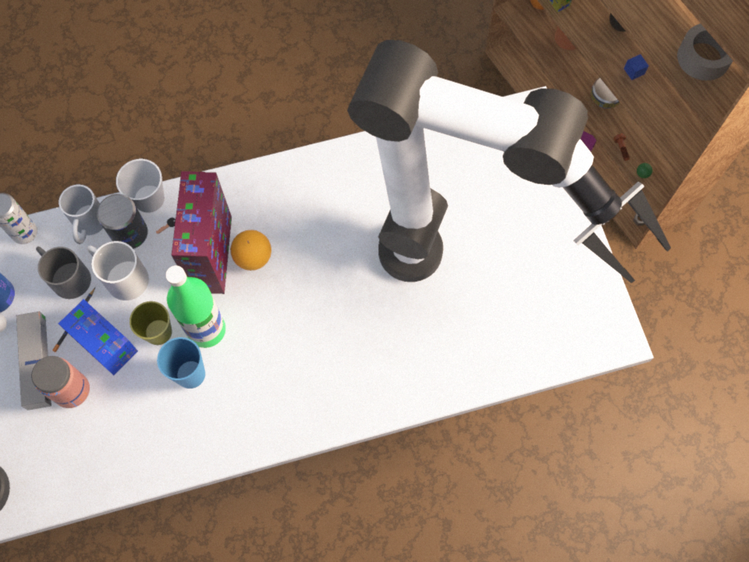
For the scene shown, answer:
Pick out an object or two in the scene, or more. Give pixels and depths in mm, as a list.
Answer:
- cup (142, 184): 1904 mm

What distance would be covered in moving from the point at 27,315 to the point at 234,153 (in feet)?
3.394

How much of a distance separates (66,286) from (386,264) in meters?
0.609

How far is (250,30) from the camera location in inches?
111.41

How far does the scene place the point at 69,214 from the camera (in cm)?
185.9

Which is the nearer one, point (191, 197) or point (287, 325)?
point (191, 197)

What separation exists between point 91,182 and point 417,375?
4.343ft

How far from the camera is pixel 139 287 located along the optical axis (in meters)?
1.808

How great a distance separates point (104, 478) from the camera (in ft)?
5.622

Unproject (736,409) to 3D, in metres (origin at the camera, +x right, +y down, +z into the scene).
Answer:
(0.937, 0.333, 2.430)

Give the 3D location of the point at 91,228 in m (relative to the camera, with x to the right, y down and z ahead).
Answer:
(-0.559, -0.104, 1.854)

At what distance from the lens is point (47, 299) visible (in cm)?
183.2

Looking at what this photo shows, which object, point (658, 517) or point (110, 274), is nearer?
point (110, 274)

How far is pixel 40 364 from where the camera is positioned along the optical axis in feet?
5.427

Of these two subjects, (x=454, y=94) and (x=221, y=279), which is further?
(x=221, y=279)

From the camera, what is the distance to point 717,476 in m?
2.371

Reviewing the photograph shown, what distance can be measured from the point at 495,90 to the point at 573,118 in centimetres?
144.2

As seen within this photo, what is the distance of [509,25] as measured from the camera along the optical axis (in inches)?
101.46
